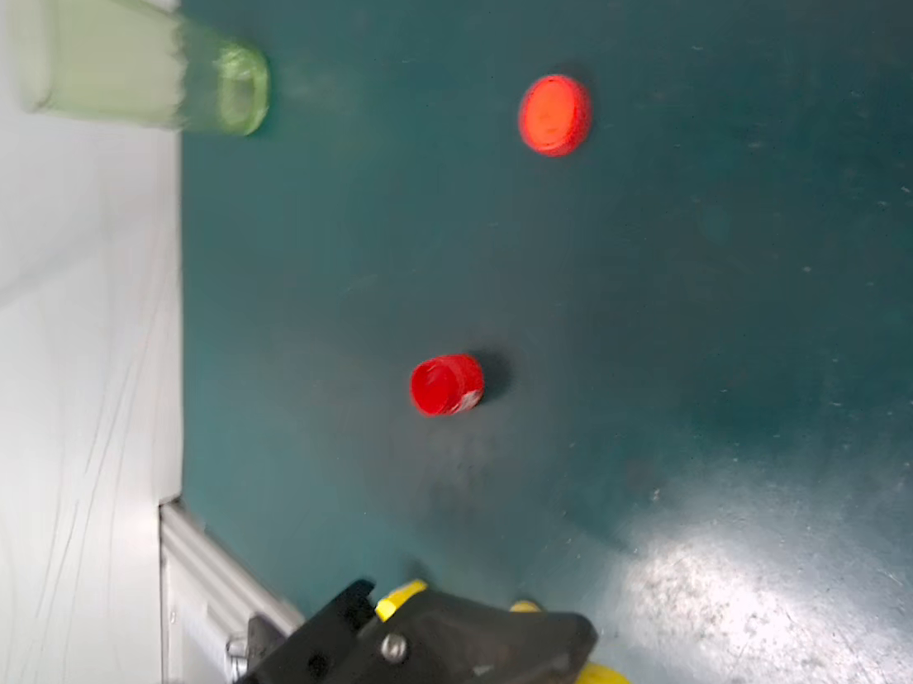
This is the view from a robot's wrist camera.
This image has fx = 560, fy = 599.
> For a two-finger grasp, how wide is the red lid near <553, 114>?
Roughly 3.5 centimetres
